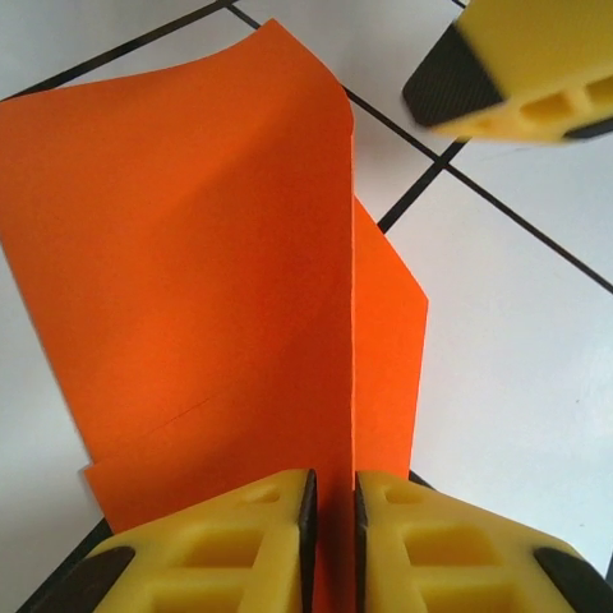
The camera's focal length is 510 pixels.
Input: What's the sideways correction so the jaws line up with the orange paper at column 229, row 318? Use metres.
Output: left 0.026
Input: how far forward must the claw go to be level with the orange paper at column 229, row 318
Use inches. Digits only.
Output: 1.6
